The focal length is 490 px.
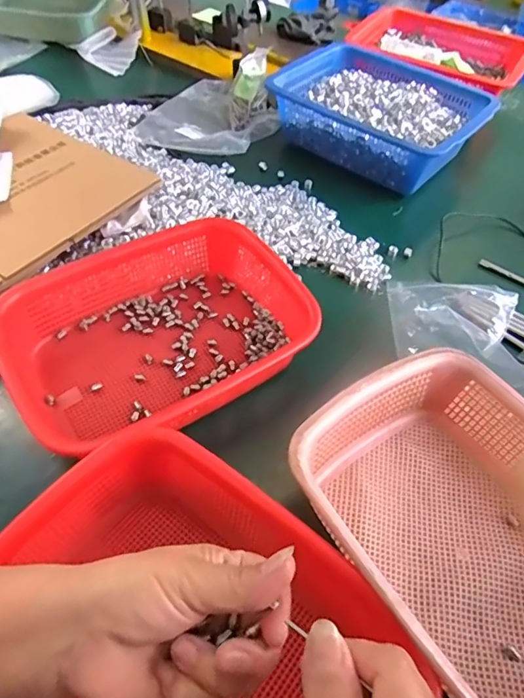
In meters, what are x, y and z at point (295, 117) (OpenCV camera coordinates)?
(0.053, -0.370, 0.780)

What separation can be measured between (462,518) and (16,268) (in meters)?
0.517

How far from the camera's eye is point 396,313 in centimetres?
57.5

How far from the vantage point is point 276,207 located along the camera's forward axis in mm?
687

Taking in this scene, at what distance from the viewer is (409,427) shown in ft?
1.582

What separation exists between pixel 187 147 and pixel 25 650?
27.10 inches

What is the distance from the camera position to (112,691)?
0.764 feet

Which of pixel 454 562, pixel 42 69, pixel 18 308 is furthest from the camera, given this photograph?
pixel 42 69

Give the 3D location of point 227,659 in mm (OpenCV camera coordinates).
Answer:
(-16, 144, 226)

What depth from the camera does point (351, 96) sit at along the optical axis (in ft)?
2.593

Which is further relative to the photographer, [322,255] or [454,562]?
[322,255]

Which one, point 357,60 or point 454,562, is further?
point 357,60

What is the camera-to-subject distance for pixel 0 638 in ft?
0.766

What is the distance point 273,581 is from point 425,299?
16.38 inches

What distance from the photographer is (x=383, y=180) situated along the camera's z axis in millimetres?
736

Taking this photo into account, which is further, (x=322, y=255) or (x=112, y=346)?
(x=322, y=255)

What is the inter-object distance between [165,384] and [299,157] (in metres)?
0.517

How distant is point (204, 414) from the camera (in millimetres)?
479

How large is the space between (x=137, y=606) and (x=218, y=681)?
0.172 ft

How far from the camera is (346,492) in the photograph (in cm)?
43.8

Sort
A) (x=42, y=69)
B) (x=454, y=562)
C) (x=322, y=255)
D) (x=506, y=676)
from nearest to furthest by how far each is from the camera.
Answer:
1. (x=506, y=676)
2. (x=454, y=562)
3. (x=322, y=255)
4. (x=42, y=69)

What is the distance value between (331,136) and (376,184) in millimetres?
106

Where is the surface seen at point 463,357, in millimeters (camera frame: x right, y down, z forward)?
(183, 7, 444)
